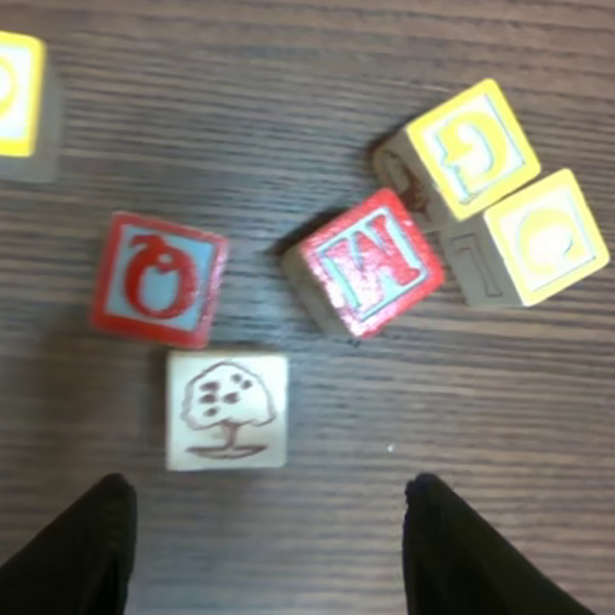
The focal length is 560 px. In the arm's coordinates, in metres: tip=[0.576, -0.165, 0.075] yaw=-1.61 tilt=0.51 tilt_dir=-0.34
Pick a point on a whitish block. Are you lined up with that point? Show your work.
Whitish block: at (228, 385)
Spot straight below the gripper: (228, 445)
Offset right in the image: about 0.000 m
Offset up in the image: about 0.016 m
Image right, in the arm's axes = (cos(yaw), sin(yaw)) = (cos(-1.61), sin(-1.61)) = (-0.039, -0.999)
Image up, in the arm's axes = (-sin(yaw), cos(yaw)) = (0.999, -0.039)
Move = offset right * image right + offset up * image up = 0.000 * (-0.039, -0.999) + 0.016 * (0.999, -0.039) = (0.016, -0.001) m
Goal = tip + move = (0.576, -0.165) + (0.016, -0.001) = (0.592, -0.166) m
Length of the move = sqrt(0.016^2 + (-0.001)^2) = 0.016 m
Lined up (within 0.02 m)? 0.016 < 0.02, so yes
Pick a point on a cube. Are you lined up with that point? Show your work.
Cube: at (364, 267)
Spot straight below the gripper: (228, 445)
Offset right in the image: about 0.035 m
Offset up in the image: about 0.046 m
Image right, in the arm's axes = (cos(yaw), sin(yaw)) = (cos(-1.61), sin(-1.61)) = (-0.039, -0.999)
Image up, in the arm's axes = (-sin(yaw), cos(yaw)) = (0.999, -0.039)
Move = offset right * image right + offset up * image up = 0.035 * (-0.039, -0.999) + 0.046 * (0.999, -0.039) = (0.045, -0.037) m
Goal = tip + move = (0.576, -0.165) + (0.045, -0.037) = (0.621, -0.202) m
Length of the move = sqrt(0.045^2 + (-0.037)^2) = 0.058 m
Lined up (within 0.02 m)? 0.058 >= 0.02, so no
